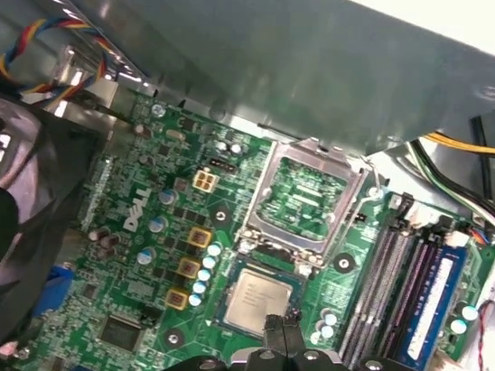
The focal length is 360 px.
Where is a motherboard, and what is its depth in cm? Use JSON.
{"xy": [218, 227], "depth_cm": 20.5}
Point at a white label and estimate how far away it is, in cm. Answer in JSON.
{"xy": [415, 349], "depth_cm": 18.1}
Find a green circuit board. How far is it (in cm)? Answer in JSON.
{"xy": [147, 196], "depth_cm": 20.6}
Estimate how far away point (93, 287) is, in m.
0.20
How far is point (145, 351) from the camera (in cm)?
20.4
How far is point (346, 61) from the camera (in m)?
0.09
